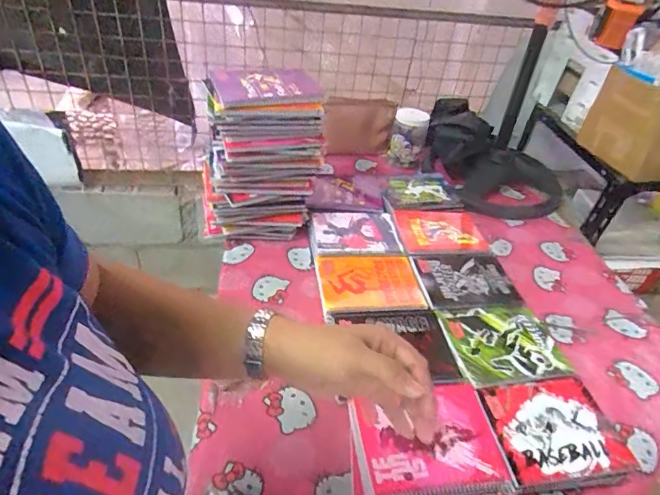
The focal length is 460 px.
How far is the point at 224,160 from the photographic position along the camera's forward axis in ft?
2.911

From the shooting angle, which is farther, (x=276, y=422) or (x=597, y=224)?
(x=597, y=224)

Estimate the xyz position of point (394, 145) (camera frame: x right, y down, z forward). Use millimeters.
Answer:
(191, -301, 1349)

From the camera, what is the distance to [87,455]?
0.726ft

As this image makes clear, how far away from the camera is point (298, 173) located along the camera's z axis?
0.943 metres

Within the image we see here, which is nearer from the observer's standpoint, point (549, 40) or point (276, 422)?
point (276, 422)

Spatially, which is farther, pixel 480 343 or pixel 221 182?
pixel 221 182

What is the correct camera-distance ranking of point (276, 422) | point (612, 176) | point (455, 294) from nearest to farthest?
1. point (276, 422)
2. point (455, 294)
3. point (612, 176)

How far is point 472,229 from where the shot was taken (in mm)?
1093

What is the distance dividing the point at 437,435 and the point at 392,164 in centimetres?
87.1

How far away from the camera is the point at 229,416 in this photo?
715 millimetres

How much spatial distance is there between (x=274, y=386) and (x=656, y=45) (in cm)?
117.3

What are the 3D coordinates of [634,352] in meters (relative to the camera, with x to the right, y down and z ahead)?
(0.588, 0.203, 0.884)

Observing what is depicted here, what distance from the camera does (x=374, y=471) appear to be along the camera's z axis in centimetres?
63.0

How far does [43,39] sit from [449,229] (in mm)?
1164

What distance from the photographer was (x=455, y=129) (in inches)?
54.61

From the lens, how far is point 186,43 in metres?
1.273

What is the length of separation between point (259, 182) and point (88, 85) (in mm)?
723

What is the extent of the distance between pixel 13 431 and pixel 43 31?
134.1cm

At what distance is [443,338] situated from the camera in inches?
32.45

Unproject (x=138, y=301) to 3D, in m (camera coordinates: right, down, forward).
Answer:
(-0.172, 0.048, 0.412)

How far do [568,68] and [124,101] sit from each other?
1281 millimetres

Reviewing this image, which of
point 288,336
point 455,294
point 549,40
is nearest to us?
point 288,336
